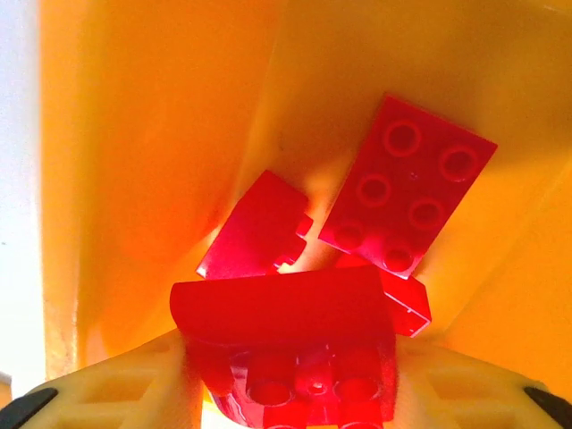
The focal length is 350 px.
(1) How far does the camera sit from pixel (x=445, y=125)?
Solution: 10 cm
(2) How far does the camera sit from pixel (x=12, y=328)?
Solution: 22 cm
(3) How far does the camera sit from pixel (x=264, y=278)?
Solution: 8 cm
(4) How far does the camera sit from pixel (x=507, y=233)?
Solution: 12 cm
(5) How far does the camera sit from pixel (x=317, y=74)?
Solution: 11 cm
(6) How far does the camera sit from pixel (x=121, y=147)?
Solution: 6 cm
